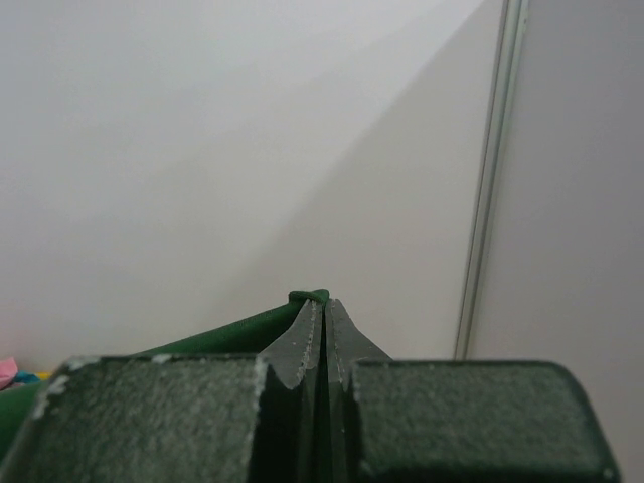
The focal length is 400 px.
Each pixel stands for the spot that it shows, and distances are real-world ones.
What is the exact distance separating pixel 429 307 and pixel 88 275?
0.787m

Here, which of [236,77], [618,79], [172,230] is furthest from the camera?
[172,230]

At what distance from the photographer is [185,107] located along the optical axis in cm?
72.2

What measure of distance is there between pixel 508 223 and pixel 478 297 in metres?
0.205

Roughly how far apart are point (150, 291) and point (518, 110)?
0.844 metres

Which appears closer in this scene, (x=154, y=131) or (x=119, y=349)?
(x=154, y=131)

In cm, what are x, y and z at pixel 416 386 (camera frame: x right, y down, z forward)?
(0.8, 1.3, 3.7)

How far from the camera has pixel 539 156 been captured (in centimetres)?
59.9

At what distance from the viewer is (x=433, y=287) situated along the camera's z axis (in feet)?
2.888

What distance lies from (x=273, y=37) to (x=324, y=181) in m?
0.269

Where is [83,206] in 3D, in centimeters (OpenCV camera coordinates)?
(-51.2, -8.0, 81.9)

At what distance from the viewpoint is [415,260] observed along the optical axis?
2.793ft

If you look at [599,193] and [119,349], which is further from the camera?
[119,349]

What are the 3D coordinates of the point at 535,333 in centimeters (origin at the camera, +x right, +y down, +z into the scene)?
(32.5, 13.8, 60.6)

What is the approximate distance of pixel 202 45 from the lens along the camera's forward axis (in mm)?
675

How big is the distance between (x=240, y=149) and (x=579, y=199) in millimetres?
566

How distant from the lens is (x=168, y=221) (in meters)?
0.828

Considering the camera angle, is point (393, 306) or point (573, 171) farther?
point (393, 306)

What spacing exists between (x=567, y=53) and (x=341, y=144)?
37.6cm

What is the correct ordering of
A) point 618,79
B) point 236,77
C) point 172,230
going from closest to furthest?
point 618,79, point 236,77, point 172,230

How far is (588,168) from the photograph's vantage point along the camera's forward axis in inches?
19.34

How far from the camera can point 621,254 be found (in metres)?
0.437

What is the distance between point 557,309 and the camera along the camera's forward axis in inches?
21.60
